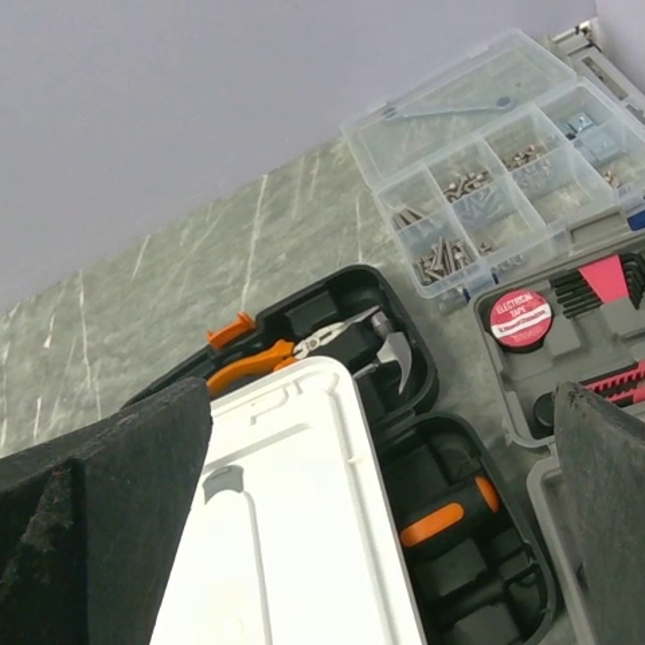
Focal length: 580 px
As viewed by the camera, the white lid at pixel 289,571 sits, relative to the gripper fingers, on the left.
To place the white lid at pixel 289,571 at the black tool case at pixel 492,571, the robot would have to move it horizontally to the right in the image.
